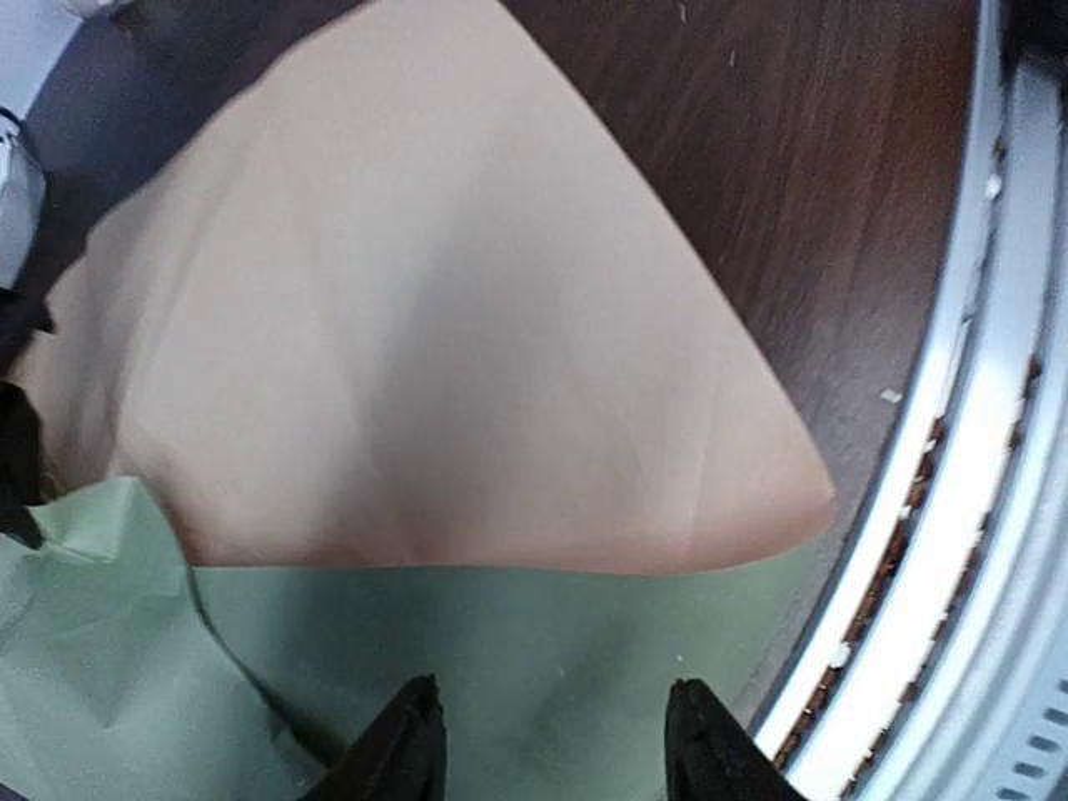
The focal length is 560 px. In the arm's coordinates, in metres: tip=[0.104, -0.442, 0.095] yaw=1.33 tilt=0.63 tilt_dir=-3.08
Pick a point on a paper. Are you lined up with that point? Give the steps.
Paper: pixel (403, 324)
Going straight down, the gripper lands at: (601, 635)
Error right in the image ≈ -0.068 m
Error up in the image ≈ 0.100 m
Image right, in the arm's axes = (cos(yaw), sin(yaw)) = (cos(1.33), sin(1.33)) = (0.238, 0.971)
Image up, in the arm's axes = (-sin(yaw), cos(yaw)) = (-0.971, 0.238)
Move = error right * image right + error up * image up = -0.068 * (0.238, 0.971) + 0.100 * (-0.971, 0.238) = (-0.113, -0.042) m
Target = tip + move = (0.104, -0.442) + (-0.113, -0.042) = (-0.009, -0.484) m
Length of the move = sqrt((-0.113)^2 + (-0.042)^2) = 0.121 m
Lined up (within 0.02 m)? 0.121 >= 0.02, so no
